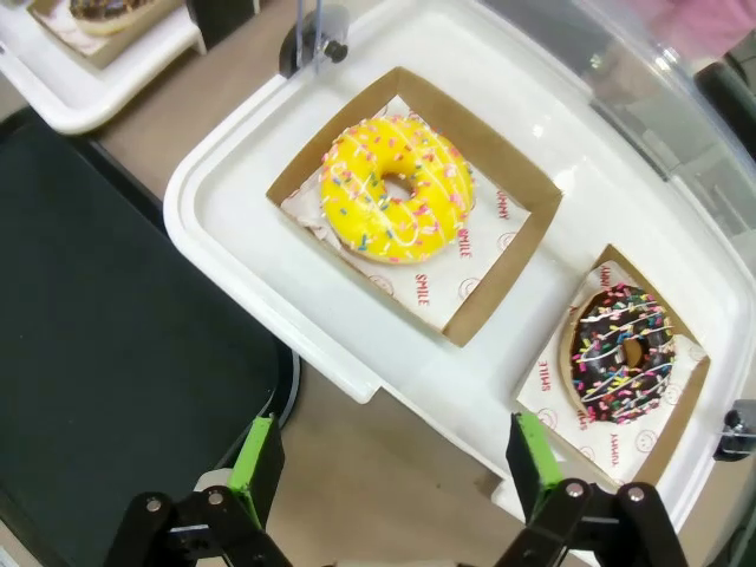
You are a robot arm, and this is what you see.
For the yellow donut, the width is 4 inches.
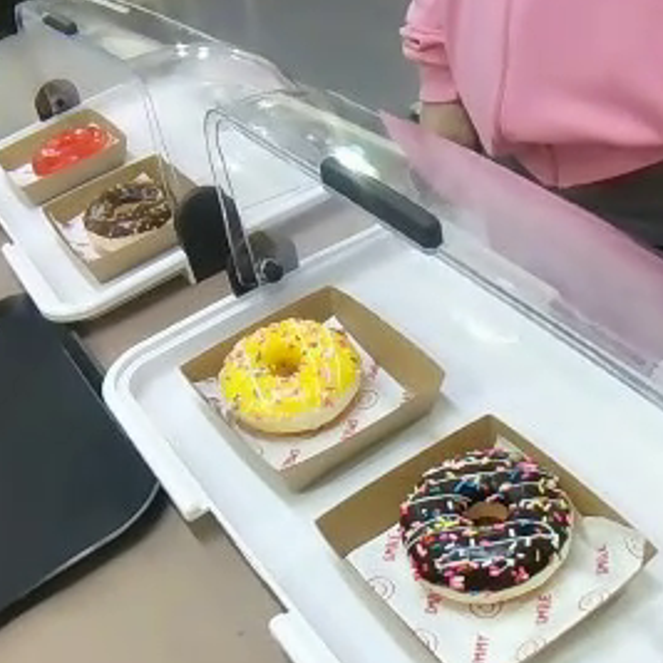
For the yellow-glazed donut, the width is 4 inches.
